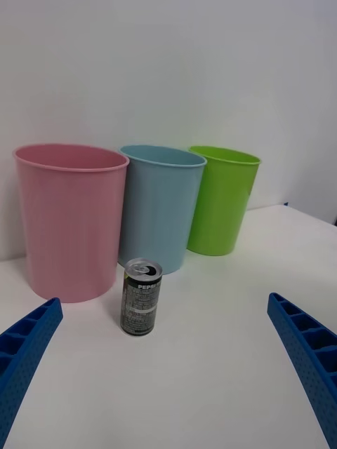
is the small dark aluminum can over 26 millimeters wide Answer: yes
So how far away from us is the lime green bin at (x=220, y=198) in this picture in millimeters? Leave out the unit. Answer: 583
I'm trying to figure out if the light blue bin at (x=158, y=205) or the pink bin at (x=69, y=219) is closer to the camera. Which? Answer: pink bin
